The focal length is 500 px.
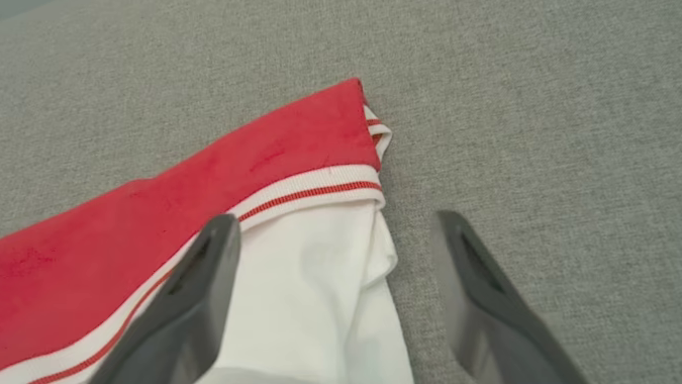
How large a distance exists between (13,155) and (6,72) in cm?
9.5

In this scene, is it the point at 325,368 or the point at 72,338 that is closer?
the point at 325,368

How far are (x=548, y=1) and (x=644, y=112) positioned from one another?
0.07 m

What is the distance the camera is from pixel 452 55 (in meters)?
0.23

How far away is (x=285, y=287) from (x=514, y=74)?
139 millimetres

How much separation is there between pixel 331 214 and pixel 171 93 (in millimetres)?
145

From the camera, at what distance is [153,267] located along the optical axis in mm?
195

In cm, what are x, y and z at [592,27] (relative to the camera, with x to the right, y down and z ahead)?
(11.3, -7.4, 22.6)

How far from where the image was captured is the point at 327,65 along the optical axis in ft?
0.82

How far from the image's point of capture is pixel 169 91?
27.0 cm

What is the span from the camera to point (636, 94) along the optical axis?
8.01 inches

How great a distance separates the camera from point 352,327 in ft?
0.54

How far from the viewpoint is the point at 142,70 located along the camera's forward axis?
0.29 metres

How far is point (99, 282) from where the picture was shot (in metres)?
0.20

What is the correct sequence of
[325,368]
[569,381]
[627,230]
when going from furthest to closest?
1. [627,230]
2. [325,368]
3. [569,381]

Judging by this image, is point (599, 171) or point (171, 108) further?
point (171, 108)

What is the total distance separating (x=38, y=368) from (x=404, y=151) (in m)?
0.17

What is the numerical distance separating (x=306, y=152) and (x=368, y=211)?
3.6 centimetres

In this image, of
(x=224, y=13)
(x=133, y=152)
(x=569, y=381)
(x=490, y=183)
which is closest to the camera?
(x=569, y=381)

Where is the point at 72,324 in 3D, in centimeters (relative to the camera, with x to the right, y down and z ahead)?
(-10.8, 5.3, 19.3)

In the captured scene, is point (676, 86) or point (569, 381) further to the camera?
point (676, 86)

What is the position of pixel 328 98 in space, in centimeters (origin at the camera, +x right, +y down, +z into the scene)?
(-0.5, -3.9, 20.9)

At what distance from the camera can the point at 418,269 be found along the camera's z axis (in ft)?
0.61
